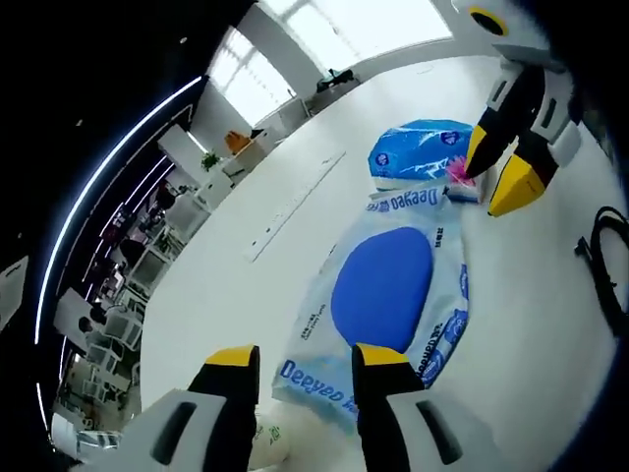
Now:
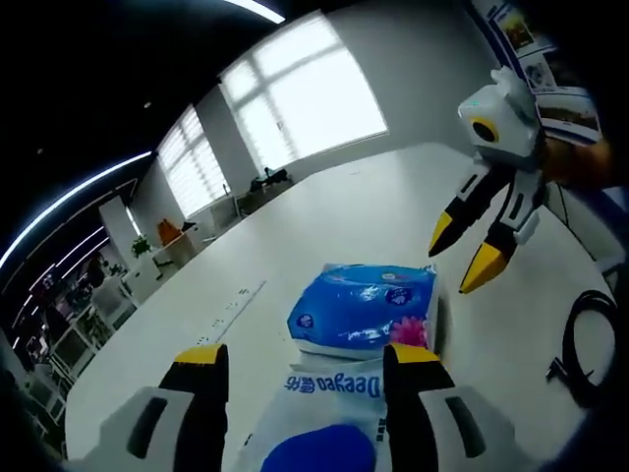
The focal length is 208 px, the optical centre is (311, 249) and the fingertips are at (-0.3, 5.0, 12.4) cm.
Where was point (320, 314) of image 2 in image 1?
[393, 153]
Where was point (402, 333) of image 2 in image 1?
[456, 169]
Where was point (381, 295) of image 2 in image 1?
[437, 136]
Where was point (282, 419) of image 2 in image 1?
[361, 231]
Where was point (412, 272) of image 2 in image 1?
[460, 126]
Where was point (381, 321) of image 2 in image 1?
[439, 157]
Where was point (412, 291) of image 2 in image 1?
[459, 134]
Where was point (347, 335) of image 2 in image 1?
[414, 168]
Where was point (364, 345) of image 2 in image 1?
[426, 176]
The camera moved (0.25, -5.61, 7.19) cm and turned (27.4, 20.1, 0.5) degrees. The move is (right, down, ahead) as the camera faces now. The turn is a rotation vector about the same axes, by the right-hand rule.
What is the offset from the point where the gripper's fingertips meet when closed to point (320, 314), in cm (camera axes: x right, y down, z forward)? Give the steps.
In image 1: (393, 153)
Lens distortion: too large to triangulate
Depth ≈ 18.0 cm
Right of the camera ≈ 0.9 cm
Down from the camera ≈ 5.8 cm
From the fingertips = (right, down, depth) - fingertips = (0.9, 5.8, 18.0) - (-0.3, 5.0, 12.4) = (1.2, 0.8, 5.6) cm
Would the fingertips close on that exact spot? no
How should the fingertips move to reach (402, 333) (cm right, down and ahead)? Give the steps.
In image 1: (456, 169)
Lens distortion: too large to triangulate
Depth ≈ 14.0 cm
Right of the camera ≈ 7.0 cm
Down from the camera ≈ 6.5 cm
From the fingertips = (right, down, depth) - fingertips = (7.0, 6.5, 14.0) - (-0.3, 5.0, 12.4) = (7.3, 1.5, 1.6) cm
Would the fingertips close on that exact spot? no
